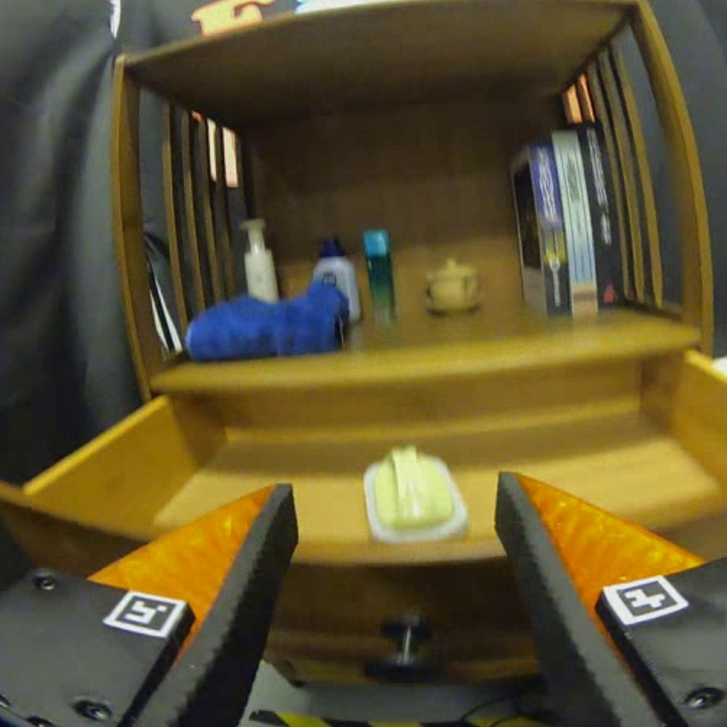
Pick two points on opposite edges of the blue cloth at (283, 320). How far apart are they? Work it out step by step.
Actual size ≈ 18.7 cm
Opposite edges: (188, 328), (347, 315)
Size in pixels = √((347 - 188)² + (328 - 315)²) = 160 px
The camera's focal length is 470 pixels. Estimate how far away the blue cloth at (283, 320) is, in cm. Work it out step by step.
Distance = focal length × actual size / size in pixels = 470 × 18.7 / 160 = 54.9 cm
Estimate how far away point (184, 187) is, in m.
0.584
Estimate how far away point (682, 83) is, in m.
1.052
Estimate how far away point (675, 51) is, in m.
1.042
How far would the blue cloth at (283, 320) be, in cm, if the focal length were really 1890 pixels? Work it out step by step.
Distance = focal length × actual size / size in pixels = 1890 × 18.7 / 160 = 220.9 cm
